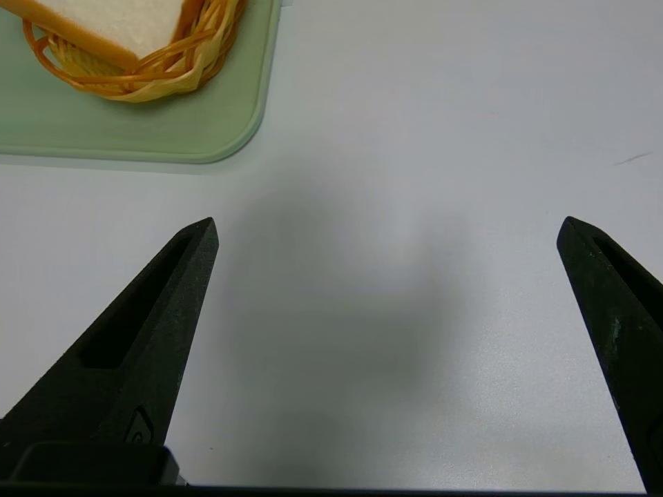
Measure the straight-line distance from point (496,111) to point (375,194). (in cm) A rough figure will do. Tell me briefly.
Between point (496,111) and point (375,194), the distance is 8 centimeters.

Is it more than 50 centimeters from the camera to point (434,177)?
no

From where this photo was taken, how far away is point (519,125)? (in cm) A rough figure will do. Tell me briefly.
The distance between the lens and point (519,125) is 23 centimeters.

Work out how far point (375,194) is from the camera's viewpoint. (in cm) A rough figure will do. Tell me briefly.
Point (375,194) lies at roughly 23 centimeters from the camera.

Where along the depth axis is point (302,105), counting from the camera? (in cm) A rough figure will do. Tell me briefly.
Point (302,105) has a depth from the camera of 25 centimeters.

